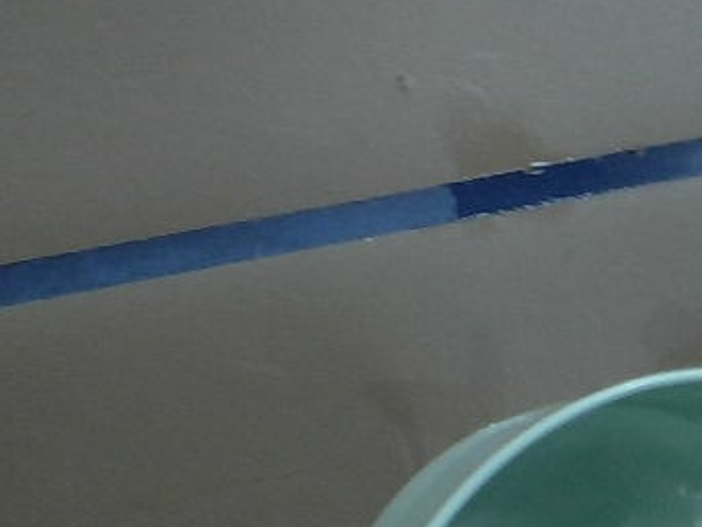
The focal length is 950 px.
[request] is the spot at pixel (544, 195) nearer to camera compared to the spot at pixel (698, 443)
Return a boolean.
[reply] false
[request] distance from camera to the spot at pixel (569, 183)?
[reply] ~257 millimetres
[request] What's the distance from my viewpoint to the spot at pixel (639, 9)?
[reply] ~264 millimetres
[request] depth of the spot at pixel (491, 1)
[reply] ~254 millimetres
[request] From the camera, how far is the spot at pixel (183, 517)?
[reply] ~227 millimetres
